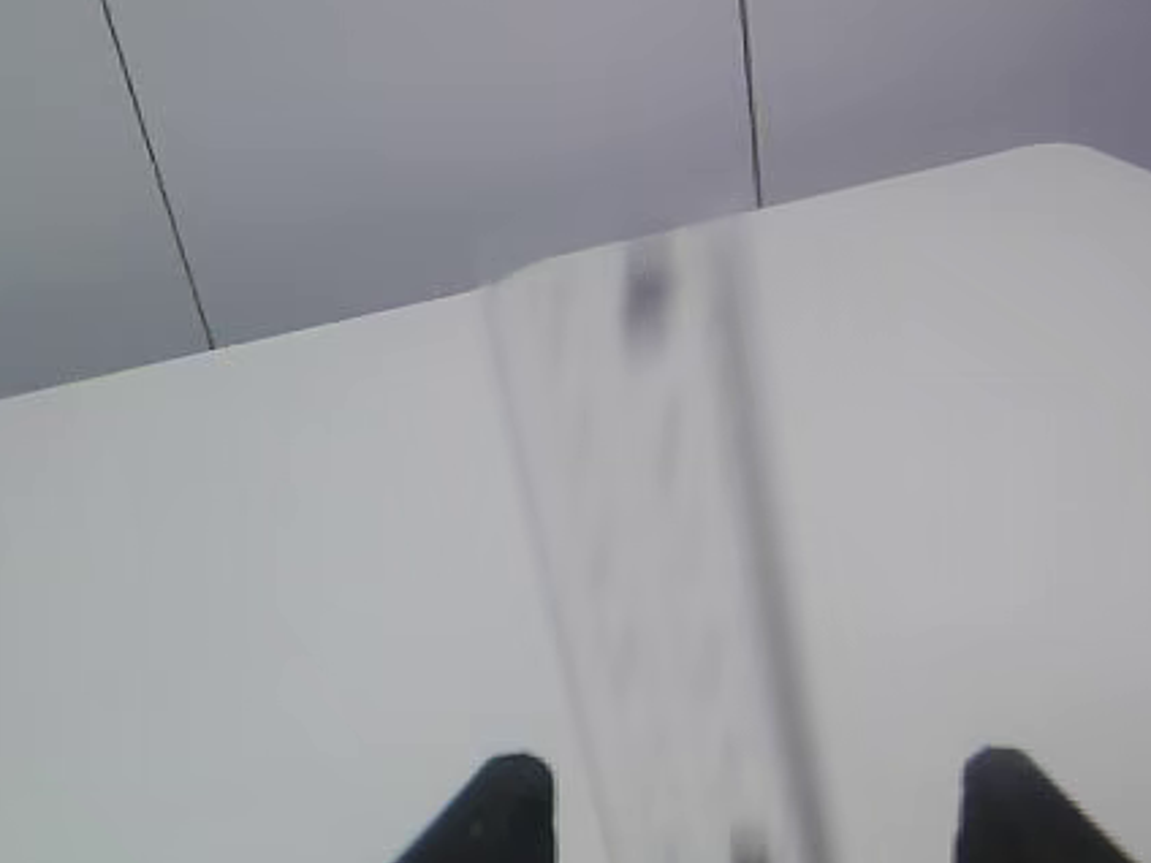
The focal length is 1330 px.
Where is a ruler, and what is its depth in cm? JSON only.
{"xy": [631, 392], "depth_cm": 68.2}
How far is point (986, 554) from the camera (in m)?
0.530
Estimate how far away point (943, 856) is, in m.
0.398
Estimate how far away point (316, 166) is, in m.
0.861
